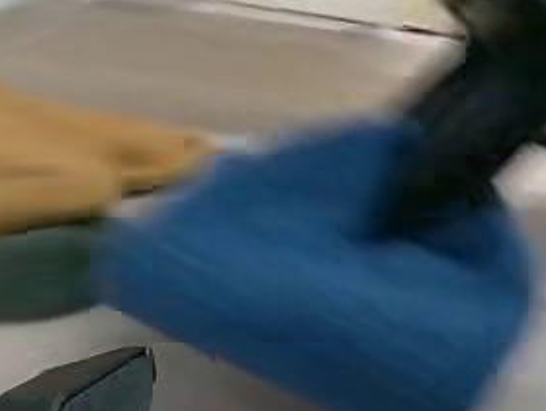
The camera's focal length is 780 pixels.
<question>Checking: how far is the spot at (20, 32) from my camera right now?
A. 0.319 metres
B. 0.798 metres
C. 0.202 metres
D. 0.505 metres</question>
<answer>D</answer>
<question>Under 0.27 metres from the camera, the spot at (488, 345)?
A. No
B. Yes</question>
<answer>B</answer>
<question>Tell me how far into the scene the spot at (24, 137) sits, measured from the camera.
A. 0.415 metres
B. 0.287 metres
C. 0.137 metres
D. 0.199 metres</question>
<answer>B</answer>
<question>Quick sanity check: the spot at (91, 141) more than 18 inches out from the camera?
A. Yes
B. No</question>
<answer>B</answer>
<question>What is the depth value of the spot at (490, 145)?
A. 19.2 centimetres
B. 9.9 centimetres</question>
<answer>A</answer>
